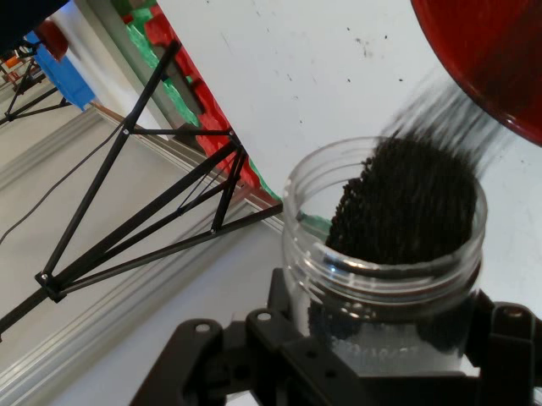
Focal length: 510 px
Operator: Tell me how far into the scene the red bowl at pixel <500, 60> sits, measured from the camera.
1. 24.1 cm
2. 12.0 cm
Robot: 1
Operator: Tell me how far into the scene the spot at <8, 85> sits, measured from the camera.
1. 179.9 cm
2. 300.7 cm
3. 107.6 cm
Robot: 2
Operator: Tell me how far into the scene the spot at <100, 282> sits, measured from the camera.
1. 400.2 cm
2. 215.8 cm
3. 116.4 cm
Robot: 3
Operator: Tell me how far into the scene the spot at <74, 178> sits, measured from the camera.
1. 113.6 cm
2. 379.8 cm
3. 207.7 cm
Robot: 3
